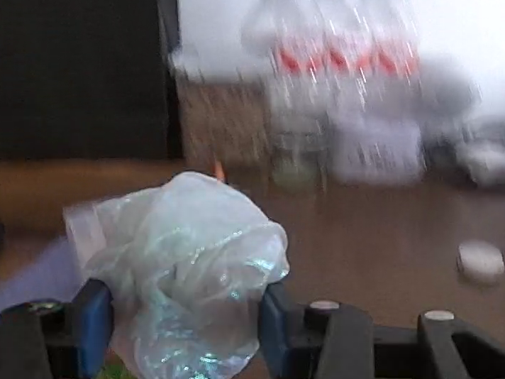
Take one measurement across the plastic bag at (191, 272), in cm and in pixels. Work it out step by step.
Real span ≈ 5.1 cm
Edges: (161, 187), (230, 378)
Apparent span = √((230 − 161)² + (378 − 187)²) = 203 px
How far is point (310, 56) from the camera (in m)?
0.629
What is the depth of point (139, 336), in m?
0.118
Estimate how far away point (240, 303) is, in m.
0.115
